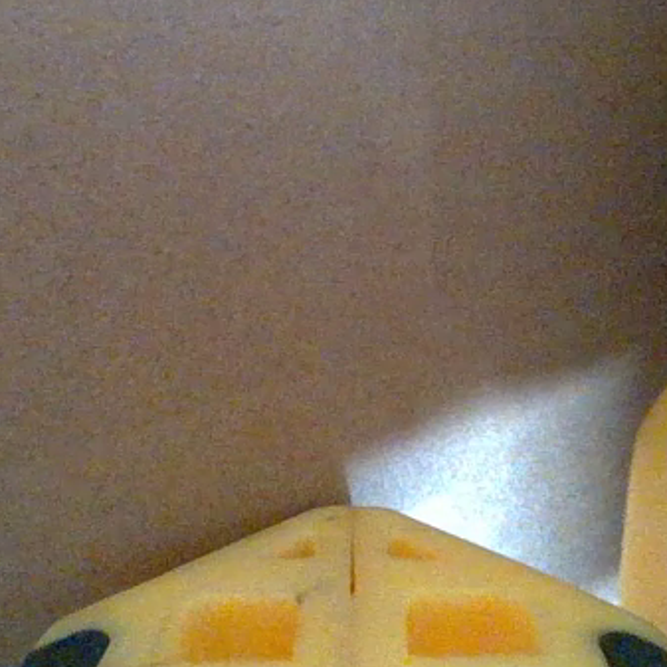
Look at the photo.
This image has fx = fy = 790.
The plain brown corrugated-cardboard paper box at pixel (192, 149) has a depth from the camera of 0.076 m.
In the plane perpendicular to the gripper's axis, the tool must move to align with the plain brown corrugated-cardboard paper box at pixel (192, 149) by 0.015 m left and 0.048 m up.
